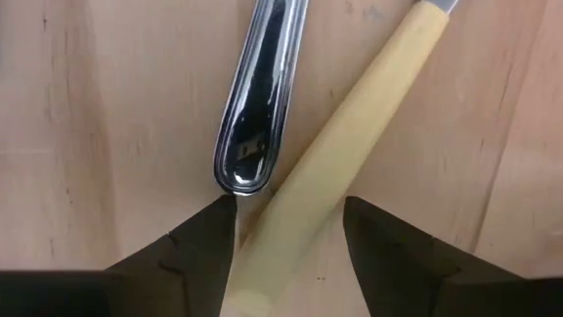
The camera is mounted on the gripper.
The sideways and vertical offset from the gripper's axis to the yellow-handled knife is 0.4 inches to the right and 0.8 inches up.
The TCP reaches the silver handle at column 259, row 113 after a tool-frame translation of 0.5 inches to the left, 1.3 inches up and 0.0 inches back.
